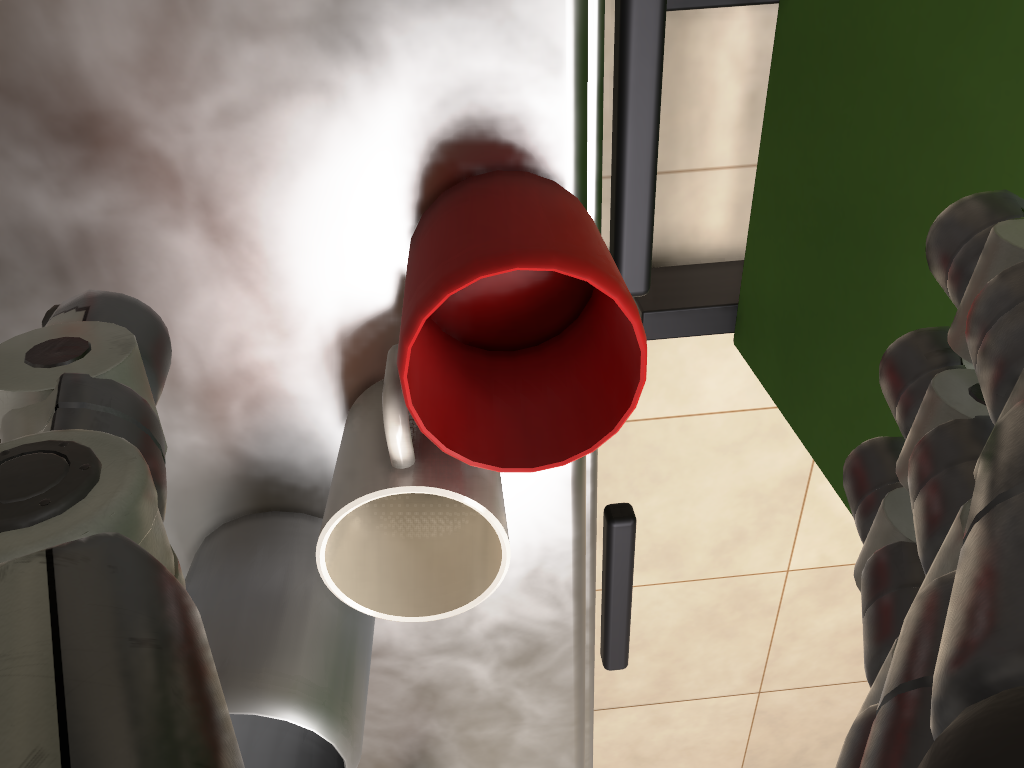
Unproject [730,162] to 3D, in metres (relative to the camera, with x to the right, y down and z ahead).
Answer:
(0.393, -0.399, 1.267)

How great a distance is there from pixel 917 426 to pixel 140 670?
0.444 ft

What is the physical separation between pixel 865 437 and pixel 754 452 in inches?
32.63

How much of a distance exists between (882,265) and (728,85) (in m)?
0.57

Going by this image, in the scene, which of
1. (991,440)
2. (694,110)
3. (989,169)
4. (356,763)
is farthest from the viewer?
(694,110)

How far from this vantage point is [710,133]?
1236 mm

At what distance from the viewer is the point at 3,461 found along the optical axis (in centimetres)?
9.7

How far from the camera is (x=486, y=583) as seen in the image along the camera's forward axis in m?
0.35

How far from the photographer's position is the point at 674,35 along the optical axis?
114.5 cm

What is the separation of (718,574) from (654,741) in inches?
30.97

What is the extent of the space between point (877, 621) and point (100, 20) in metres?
0.34

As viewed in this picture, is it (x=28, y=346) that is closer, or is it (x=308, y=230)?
(x=28, y=346)

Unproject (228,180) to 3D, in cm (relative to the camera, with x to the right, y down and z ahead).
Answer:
(-13.1, -9.4, 32.6)

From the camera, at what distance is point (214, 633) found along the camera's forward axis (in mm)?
363

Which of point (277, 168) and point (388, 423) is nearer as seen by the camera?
point (388, 423)

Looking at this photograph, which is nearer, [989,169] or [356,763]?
[356,763]

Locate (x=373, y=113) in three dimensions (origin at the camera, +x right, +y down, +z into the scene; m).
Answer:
(-0.062, -0.121, 0.315)

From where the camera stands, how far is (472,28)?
0.30 metres

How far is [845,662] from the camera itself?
2.14m

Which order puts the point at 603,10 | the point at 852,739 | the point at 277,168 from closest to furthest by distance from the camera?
the point at 852,739 < the point at 277,168 < the point at 603,10

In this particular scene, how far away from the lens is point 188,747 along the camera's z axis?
0.07m

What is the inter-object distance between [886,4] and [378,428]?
71.7cm

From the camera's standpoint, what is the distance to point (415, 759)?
601mm
